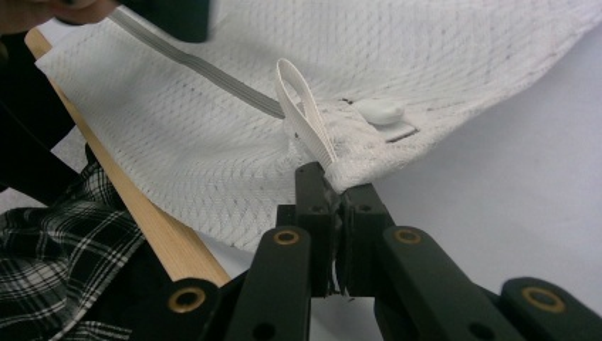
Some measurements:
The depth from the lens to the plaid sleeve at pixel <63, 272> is 26 cm.
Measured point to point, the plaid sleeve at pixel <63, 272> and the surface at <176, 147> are 17 cm apart.
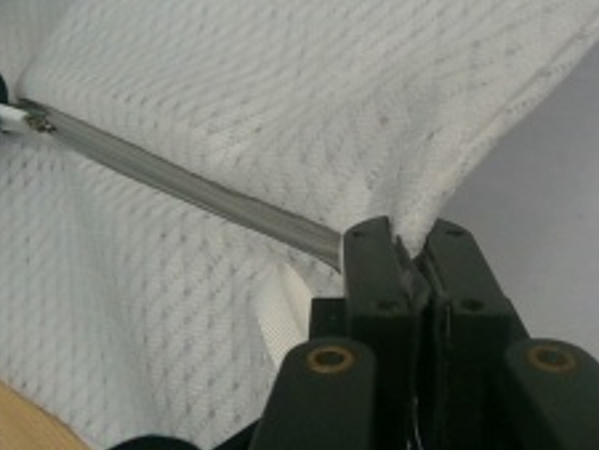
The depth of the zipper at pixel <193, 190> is 18 cm.
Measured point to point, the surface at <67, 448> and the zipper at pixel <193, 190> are 10 cm apart.
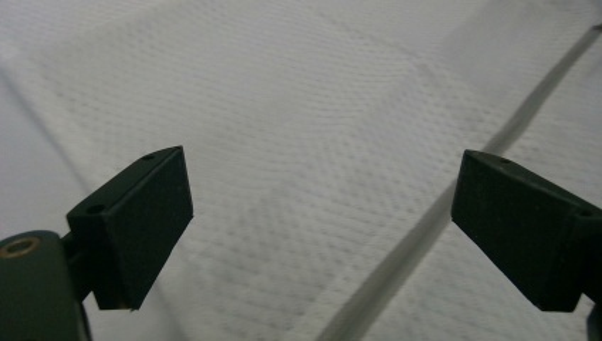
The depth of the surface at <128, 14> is 22 cm.
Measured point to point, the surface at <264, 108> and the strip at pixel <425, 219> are 11 cm apart.
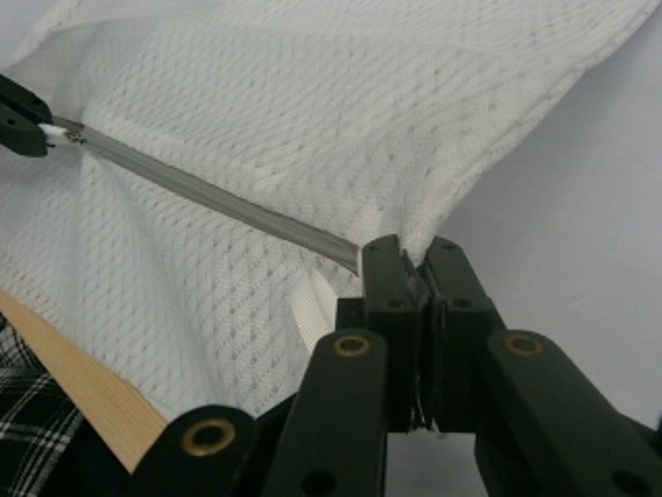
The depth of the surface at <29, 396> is 30 cm.
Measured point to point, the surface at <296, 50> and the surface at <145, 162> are 9 cm apart.
